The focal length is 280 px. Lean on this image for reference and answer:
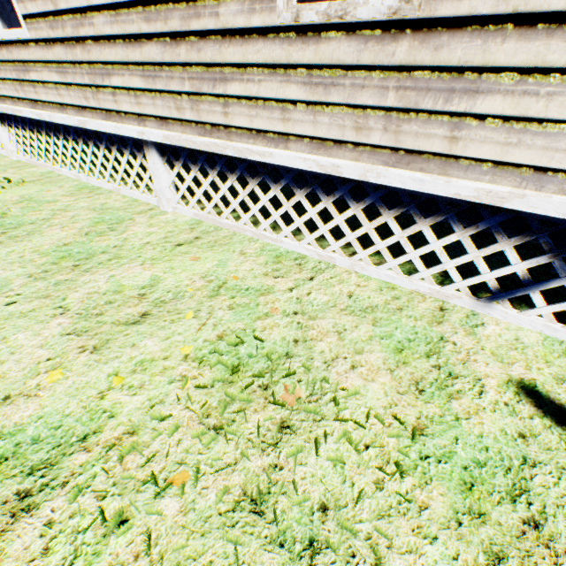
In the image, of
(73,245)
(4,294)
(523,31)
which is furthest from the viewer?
(73,245)

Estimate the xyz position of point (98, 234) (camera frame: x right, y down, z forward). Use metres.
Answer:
(-2.32, -0.61, 3.57)

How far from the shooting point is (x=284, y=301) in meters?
2.61

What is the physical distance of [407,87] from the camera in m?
1.94

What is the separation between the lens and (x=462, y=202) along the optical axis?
2162 mm

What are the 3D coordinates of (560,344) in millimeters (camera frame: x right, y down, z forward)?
(2195, 487, 2240)

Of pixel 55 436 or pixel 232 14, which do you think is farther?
pixel 232 14

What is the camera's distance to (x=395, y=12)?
1771mm

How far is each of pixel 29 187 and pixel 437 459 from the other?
22.1 feet

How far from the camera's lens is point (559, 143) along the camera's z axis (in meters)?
1.69

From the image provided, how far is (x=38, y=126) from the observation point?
5102 millimetres

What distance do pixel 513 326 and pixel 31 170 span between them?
320 inches

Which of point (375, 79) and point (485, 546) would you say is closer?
point (485, 546)

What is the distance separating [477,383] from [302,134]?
7.79 ft

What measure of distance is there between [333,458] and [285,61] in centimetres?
284

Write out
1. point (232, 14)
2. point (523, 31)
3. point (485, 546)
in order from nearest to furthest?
point (485, 546) → point (523, 31) → point (232, 14)

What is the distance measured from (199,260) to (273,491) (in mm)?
2312

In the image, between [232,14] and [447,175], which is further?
[232,14]

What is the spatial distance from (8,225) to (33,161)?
3.23m

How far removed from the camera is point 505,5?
1536 mm

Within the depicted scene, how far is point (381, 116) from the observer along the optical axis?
2.11m

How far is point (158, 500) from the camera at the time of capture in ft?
4.60

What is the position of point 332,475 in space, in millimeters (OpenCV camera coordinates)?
(260, 1019, 1499)
